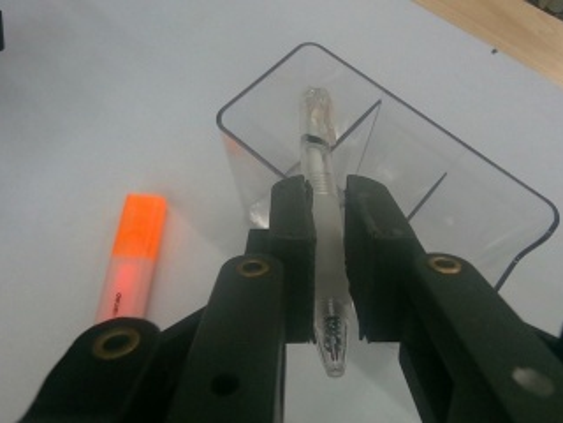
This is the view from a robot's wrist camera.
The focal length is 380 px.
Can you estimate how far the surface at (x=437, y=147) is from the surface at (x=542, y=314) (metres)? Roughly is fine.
Approx. 0.13 meters
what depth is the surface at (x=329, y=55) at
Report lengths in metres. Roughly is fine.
Approx. 0.30 meters
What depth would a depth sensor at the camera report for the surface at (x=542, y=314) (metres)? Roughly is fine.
Approx. 0.22 meters
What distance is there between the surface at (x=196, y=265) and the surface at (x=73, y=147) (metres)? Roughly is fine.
Approx. 0.12 meters
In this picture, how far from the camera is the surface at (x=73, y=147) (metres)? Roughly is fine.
Approx. 0.27 meters
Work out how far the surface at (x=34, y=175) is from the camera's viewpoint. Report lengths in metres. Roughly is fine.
Approx. 0.26 meters
